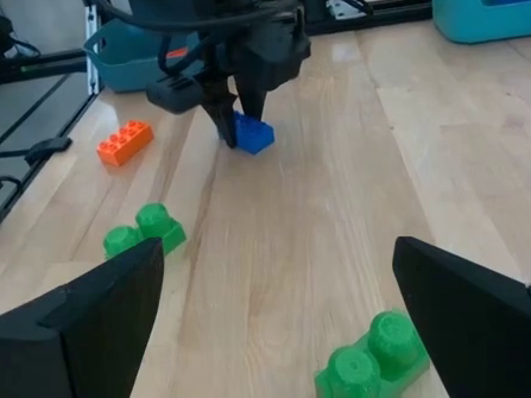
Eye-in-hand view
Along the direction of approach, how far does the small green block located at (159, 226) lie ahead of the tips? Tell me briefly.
7.1 inches or so.

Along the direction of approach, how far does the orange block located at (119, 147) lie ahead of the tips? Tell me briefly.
12.7 inches or so.

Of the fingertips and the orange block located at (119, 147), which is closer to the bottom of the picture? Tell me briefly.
The fingertips are closer to the bottom edge than the orange block located at (119, 147).

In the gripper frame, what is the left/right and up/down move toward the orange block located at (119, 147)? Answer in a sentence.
The gripper should go 5.9 inches left and 2.1 inches down.

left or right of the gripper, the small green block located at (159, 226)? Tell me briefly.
left

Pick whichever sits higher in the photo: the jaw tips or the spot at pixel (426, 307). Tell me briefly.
The jaw tips are higher in the photo.

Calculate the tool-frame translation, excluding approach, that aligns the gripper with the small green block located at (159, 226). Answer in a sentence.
Move 3.0 inches left and 3.2 inches down.

